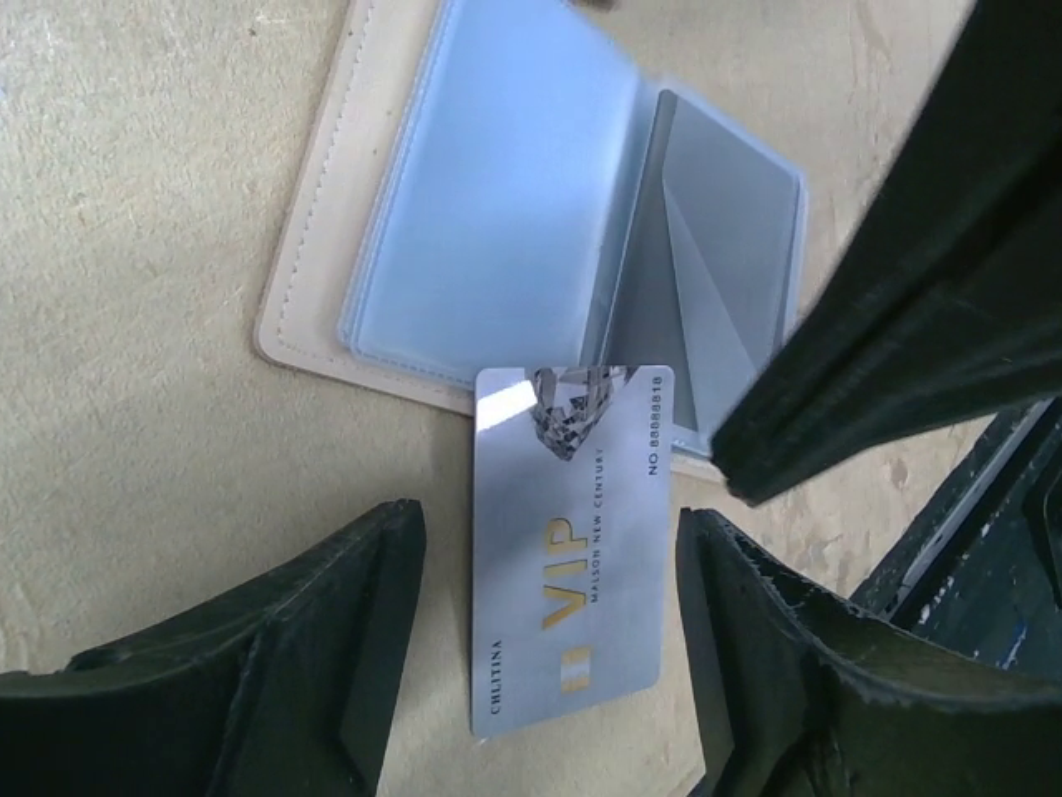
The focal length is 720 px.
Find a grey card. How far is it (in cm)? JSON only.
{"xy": [571, 498], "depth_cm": 17.1}
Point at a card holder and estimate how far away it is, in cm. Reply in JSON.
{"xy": [586, 231], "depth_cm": 17.7}
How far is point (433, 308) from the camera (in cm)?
15.1
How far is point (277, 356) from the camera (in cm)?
13.6
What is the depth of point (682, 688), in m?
0.21
